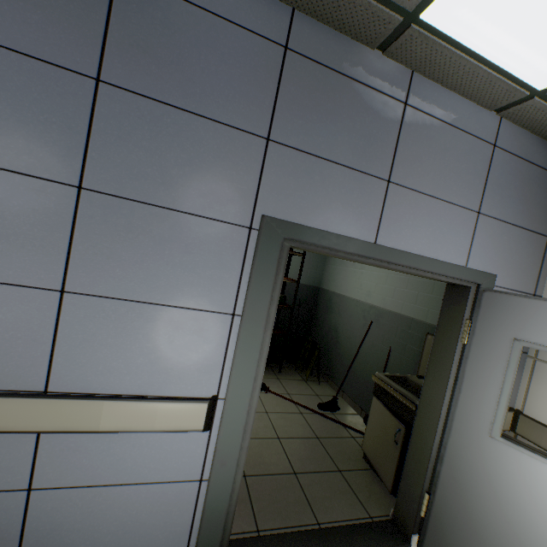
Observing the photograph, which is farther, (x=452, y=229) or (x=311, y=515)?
(x=311, y=515)

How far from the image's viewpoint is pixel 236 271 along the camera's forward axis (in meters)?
1.51

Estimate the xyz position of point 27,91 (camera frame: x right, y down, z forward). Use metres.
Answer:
(-1.04, -0.78, 1.16)

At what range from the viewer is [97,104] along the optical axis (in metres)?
1.24

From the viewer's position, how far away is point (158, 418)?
1409 mm

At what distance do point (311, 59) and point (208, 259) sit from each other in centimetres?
124

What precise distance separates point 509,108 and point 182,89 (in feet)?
6.98

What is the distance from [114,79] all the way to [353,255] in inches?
59.8

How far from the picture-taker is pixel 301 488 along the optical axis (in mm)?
2467

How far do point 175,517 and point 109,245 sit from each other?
1554mm

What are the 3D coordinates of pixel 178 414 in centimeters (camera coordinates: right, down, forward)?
(-50, 74, 144)

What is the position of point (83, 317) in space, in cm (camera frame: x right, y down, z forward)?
(-91, 21, 131)

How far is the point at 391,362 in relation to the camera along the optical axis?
3.63 m

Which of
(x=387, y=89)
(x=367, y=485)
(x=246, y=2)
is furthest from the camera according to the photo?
(x=367, y=485)

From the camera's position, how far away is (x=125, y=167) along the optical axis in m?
1.30

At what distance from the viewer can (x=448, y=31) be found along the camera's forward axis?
1403 millimetres

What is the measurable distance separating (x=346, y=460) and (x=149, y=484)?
2.26m

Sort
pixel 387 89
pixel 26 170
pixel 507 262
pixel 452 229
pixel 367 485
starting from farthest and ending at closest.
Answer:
pixel 367 485, pixel 507 262, pixel 452 229, pixel 387 89, pixel 26 170

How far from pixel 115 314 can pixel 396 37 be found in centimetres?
211

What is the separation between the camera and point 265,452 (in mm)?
2830

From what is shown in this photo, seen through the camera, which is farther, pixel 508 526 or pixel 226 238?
pixel 508 526

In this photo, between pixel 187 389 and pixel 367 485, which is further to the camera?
pixel 367 485

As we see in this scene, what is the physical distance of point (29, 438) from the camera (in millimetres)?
1299
